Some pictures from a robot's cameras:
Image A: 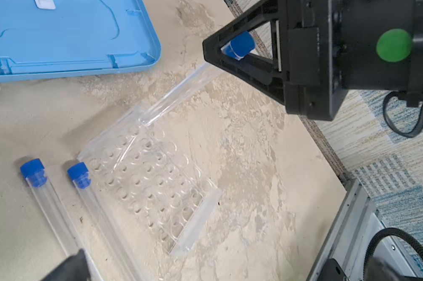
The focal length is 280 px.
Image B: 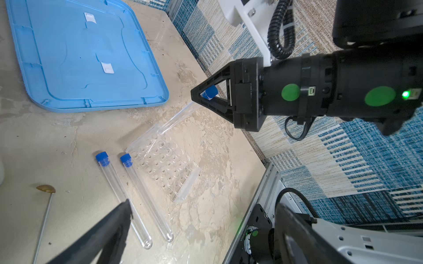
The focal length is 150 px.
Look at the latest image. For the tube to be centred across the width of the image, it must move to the right.
